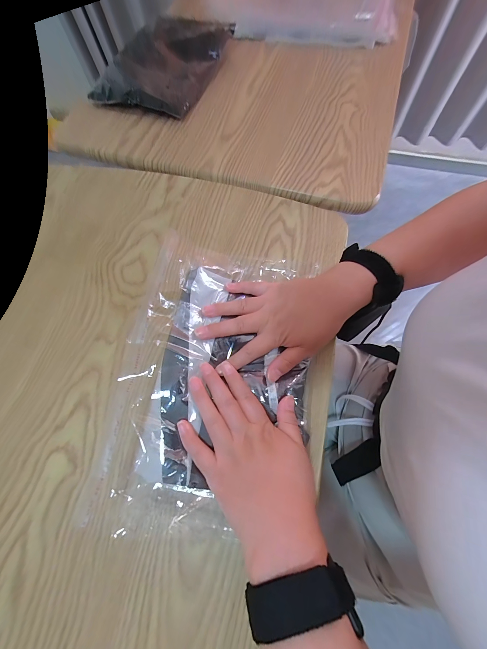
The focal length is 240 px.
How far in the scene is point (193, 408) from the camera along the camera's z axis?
9.45 inches

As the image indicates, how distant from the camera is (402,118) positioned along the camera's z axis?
1.28 meters

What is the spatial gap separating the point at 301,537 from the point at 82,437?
240 millimetres

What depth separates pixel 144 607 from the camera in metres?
0.22

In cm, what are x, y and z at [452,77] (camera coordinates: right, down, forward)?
(119.1, -141.0, 139.2)

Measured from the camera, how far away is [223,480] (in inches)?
8.23

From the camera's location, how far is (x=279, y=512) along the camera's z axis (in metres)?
0.17

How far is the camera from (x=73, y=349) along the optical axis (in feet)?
0.99

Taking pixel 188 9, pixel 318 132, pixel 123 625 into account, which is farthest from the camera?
pixel 188 9

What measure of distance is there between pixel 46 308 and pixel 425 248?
0.46m

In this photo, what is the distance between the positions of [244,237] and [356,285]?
185 mm

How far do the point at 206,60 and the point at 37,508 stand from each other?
2.541 ft

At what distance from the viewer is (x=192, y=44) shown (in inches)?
19.23

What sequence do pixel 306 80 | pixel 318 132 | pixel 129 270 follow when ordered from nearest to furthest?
pixel 129 270, pixel 318 132, pixel 306 80

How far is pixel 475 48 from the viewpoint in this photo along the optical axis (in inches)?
39.77

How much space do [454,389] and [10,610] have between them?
40.8 centimetres

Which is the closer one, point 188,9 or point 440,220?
point 440,220

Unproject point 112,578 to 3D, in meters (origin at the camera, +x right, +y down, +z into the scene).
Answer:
(-0.120, 0.233, 0.224)

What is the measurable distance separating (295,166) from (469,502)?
450 millimetres

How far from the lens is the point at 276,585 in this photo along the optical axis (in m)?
0.15

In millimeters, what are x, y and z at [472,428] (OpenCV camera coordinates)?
(133, 60, 142)

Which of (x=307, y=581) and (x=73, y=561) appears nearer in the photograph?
(x=307, y=581)

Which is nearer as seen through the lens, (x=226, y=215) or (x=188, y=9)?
(x=226, y=215)
